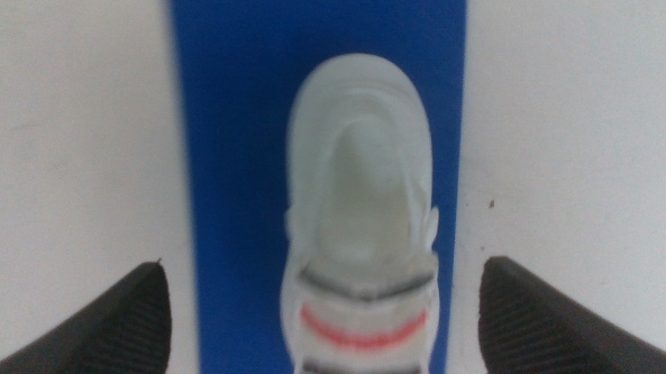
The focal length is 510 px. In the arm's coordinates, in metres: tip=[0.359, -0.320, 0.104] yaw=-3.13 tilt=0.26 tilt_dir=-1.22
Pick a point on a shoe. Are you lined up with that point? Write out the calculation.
Shoe: pixel (363, 183)
Where the gripper would land: (336, 240)
Error right in the image ~ 0.010 m
Error up in the image ~ 0.018 m
Image right, in the arm's axes = (cos(yaw), sin(yaw)) = (cos(-3.13), sin(-3.13)) = (-1.000, -0.012)
Image up, in the arm's axes = (-sin(yaw), cos(yaw)) = (0.012, -1.000)
Move = error right * image right + error up * image up = 0.010 * (-1.000, -0.012) + 0.018 * (0.012, -1.000) = (-0.010, -0.018) m
New position = tip + move = (0.359, -0.320) + (-0.010, -0.018) = (0.349, -0.338) m
Length of the move = sqrt((-0.010)**2 + (-0.018)**2) = 0.021 m
Lined up (within 0.02 m)? 0.021 >= 0.02, so no
